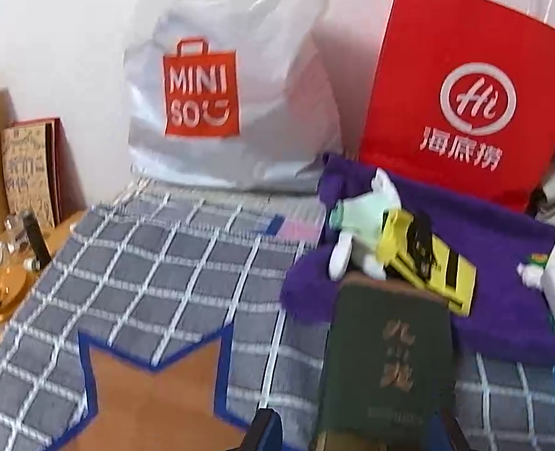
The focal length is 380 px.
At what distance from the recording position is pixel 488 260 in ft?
1.22

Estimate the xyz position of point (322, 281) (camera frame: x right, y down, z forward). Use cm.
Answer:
(3.4, 4.2, 28.4)

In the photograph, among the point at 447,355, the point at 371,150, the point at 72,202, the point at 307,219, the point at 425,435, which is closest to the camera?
the point at 425,435

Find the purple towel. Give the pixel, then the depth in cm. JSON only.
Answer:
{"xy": [491, 240], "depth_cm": 40.3}

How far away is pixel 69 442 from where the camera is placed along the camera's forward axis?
0.651 ft

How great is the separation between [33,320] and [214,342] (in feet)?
0.55

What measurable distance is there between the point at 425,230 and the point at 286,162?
0.16 m

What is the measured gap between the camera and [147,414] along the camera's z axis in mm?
223

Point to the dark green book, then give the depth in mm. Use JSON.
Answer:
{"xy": [386, 369], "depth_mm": 192}

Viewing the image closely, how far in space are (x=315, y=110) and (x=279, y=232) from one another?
133mm

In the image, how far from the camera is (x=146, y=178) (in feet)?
1.49

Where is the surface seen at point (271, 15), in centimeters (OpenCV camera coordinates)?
(-1.5, -19.0, 30.2)

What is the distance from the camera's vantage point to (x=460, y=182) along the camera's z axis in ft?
1.38

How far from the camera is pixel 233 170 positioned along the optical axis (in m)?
0.41

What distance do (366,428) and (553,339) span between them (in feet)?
0.68

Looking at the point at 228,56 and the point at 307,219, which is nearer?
the point at 228,56

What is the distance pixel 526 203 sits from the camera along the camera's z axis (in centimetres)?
40.9

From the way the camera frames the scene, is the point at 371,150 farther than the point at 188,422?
Yes

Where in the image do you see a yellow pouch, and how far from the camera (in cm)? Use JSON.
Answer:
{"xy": [429, 259], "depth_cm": 31.8}

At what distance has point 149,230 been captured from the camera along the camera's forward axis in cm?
37.3

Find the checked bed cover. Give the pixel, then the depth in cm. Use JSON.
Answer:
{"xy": [133, 289], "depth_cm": 31.4}
